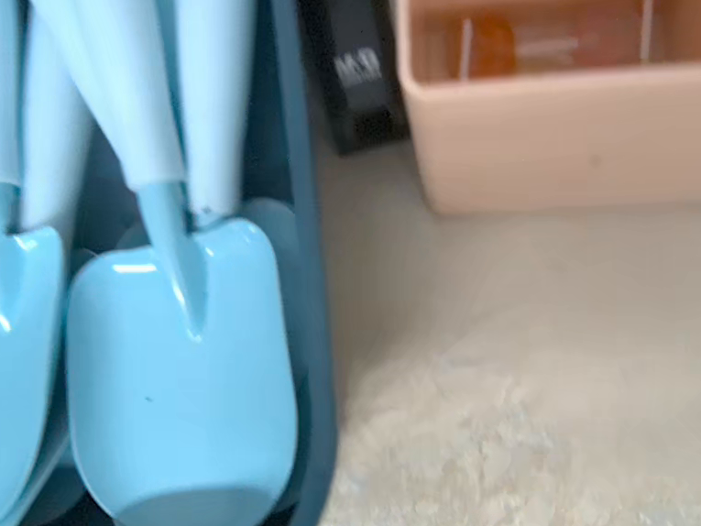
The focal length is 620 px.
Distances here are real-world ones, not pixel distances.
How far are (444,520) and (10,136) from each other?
0.183 meters

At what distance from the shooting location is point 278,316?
18.4cm

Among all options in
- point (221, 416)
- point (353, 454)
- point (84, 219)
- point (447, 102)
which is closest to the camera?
point (447, 102)

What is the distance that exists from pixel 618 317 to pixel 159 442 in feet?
0.495

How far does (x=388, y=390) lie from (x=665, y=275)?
0.322ft

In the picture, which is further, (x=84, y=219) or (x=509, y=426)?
(x=84, y=219)

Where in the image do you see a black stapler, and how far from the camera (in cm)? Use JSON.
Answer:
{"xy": [339, 10], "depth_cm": 20.1}

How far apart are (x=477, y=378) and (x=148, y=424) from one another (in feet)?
0.348

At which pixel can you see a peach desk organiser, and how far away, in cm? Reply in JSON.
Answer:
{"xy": [626, 143], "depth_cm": 14.9}

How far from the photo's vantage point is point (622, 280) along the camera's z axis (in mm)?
202

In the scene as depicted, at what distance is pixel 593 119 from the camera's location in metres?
0.135

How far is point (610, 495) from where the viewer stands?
190 mm

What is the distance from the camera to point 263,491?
0.579ft

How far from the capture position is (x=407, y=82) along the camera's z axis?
5.00 inches

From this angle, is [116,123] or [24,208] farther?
[24,208]

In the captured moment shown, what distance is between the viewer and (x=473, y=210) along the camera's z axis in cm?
20.6

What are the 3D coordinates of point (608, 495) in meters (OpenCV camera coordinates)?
(0.082, 0.069, 0.190)

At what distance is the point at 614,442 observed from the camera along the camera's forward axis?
19.2 cm

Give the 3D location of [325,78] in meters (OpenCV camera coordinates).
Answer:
(-0.007, -0.055, 0.204)
